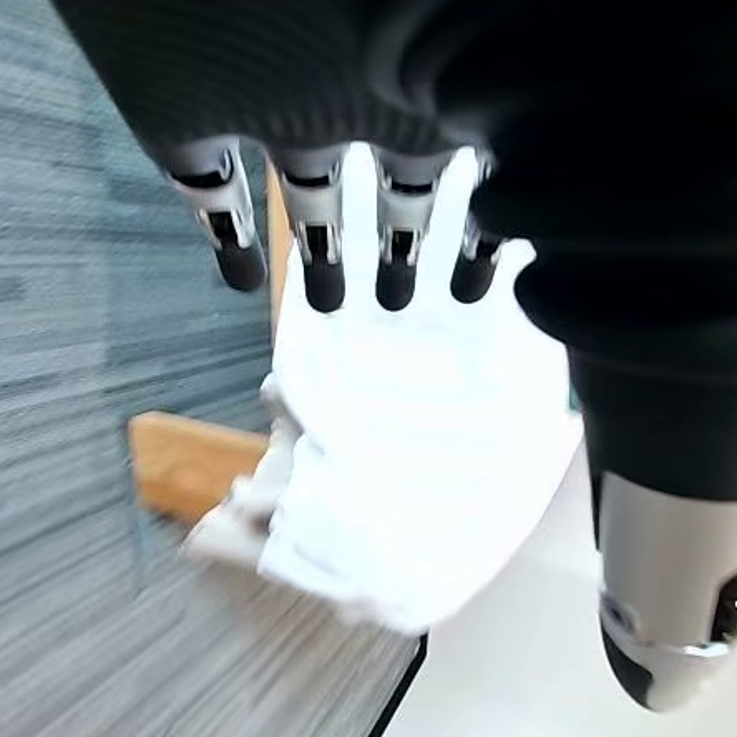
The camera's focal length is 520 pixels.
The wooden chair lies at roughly 68.2 cm from the camera.
